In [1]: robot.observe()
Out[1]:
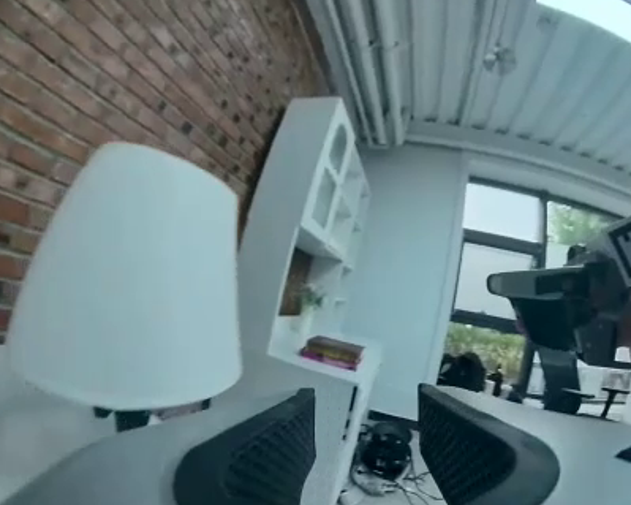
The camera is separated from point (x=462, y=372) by 1.64 metres.
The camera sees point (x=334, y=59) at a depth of 1.45 metres.
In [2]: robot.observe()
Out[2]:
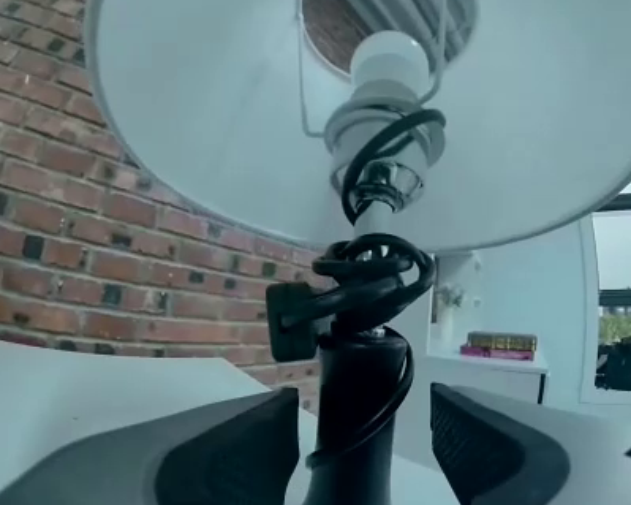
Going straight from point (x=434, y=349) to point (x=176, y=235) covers 0.84 metres.
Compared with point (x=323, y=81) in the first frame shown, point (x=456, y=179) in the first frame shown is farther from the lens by 0.57 metres.
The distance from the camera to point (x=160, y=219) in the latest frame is 0.51 metres.
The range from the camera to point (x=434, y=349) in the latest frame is 0.73 metres.
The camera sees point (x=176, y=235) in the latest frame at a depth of 0.53 metres.
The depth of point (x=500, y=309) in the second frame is 1.43 metres.
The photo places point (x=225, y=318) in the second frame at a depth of 0.59 metres.
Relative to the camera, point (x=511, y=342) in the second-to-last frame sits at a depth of 1.74 metres.
